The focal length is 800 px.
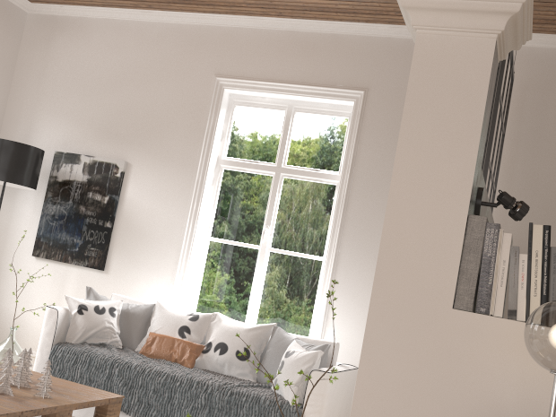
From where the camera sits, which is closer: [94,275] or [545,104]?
[545,104]

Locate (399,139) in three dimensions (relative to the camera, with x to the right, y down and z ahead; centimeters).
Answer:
(36, -21, 241)

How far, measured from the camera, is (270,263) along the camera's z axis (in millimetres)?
6176

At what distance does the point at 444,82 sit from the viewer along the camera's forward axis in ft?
7.86

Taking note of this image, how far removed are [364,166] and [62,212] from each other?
252cm

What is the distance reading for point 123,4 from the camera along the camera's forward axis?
21.2 ft

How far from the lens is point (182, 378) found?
479cm

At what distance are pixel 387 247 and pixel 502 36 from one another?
2.33ft

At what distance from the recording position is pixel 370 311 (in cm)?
236

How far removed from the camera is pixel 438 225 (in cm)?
234

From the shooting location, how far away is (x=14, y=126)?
22.3 ft

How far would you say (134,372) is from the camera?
4872 mm

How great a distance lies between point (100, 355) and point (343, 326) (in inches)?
69.1

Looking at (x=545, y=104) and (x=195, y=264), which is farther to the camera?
(x=195, y=264)

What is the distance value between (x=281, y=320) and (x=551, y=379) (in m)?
3.97

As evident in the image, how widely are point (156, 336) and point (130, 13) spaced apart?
2865 mm

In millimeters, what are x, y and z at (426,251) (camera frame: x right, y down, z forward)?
(424, 123, 2338)

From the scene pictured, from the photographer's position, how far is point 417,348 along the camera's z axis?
2.30 meters

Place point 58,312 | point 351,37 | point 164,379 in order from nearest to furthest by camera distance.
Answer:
point 164,379
point 58,312
point 351,37

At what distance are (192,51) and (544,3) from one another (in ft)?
8.86

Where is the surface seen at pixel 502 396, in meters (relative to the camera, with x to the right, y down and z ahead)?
(0.60, 0.51, 2.22)

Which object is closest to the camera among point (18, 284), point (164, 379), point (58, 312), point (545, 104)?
point (164, 379)

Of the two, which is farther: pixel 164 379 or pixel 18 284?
pixel 18 284
